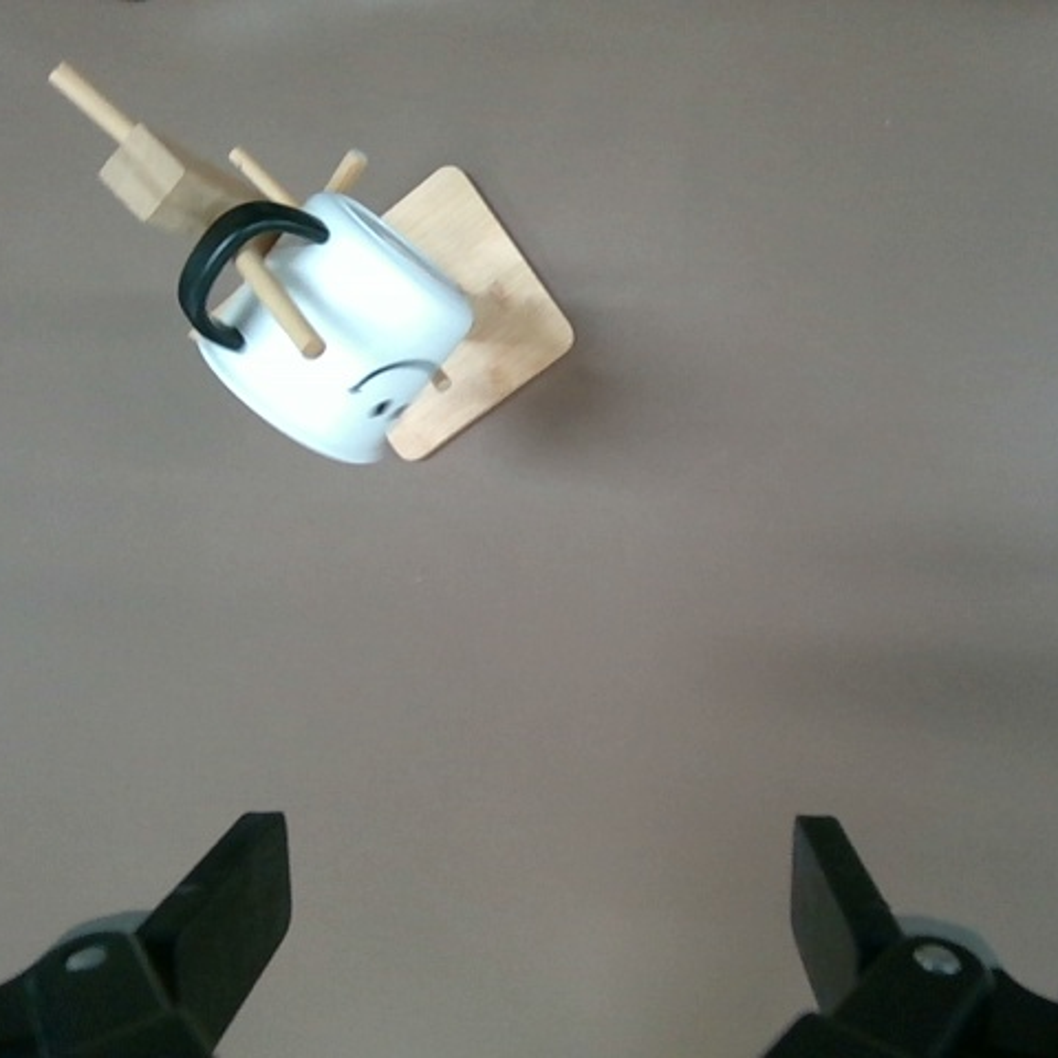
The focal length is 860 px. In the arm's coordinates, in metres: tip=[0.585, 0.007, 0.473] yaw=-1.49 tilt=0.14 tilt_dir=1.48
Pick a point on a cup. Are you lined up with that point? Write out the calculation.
Cup: at (347, 329)
Spot straight below the gripper: (670, 578)
Error right in the picture ≈ -0.113 m
Error up in the picture ≈ 0.138 m
Picture right, in the arm's axes = (cos(yaw), sin(yaw)) = (cos(-1.49), sin(-1.49)) = (0.081, -0.997)
Picture up, in the arm's axes = (-sin(yaw), cos(yaw)) = (0.997, 0.081)
Move = error right × picture right + error up × picture up = -0.113 × (0.081, -0.997) + 0.138 × (0.997, 0.081) = (0.128, 0.124) m
Goal = tip + move = (0.585, 0.007) + (0.128, 0.124) = (0.713, 0.131) m
Distance to move = √(0.128² + 0.124²) = 0.178 m
Lined up (within 0.02 m)? 0.178 ≥ 0.02, so no
